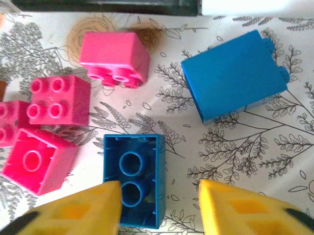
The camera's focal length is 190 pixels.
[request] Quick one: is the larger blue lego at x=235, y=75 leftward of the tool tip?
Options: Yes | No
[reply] No
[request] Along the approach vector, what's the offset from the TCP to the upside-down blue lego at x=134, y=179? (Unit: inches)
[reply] 0.5 inches
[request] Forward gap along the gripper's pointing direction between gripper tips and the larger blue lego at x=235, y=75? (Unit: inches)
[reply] 0.7 inches
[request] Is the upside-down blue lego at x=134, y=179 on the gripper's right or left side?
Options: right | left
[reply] left
